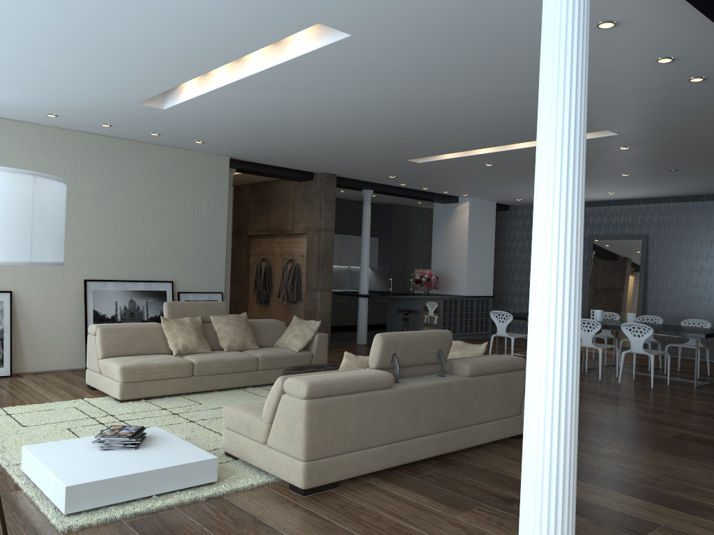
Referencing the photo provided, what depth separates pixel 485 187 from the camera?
1131cm

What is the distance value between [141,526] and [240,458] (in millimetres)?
1080

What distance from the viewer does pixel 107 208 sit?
7.99 metres

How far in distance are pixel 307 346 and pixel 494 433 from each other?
3160mm

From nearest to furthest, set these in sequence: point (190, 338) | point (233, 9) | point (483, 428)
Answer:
1. point (233, 9)
2. point (483, 428)
3. point (190, 338)

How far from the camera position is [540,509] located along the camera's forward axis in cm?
204

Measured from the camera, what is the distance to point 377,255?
48.8ft

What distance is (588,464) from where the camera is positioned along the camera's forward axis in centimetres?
463

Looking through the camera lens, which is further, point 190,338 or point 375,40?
point 190,338

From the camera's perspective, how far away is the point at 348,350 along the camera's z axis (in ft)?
34.7

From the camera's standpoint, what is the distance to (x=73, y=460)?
3689mm

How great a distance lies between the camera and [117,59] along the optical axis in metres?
4.94

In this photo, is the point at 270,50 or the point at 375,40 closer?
the point at 375,40

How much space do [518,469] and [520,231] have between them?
1021cm

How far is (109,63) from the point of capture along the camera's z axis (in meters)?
5.03

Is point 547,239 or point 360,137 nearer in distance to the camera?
point 547,239

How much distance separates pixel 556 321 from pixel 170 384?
505 cm

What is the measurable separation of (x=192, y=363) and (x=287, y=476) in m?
2.92

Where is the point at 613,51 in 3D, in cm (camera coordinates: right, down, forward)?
(181, -152, 434)

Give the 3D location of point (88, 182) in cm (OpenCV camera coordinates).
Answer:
(-340, -107, 783)

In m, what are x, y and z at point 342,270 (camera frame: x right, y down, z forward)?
(-0.35, 0.07, 14.62)

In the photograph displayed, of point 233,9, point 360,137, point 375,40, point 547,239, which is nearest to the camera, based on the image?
point 547,239

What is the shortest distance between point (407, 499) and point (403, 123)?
4.18 m
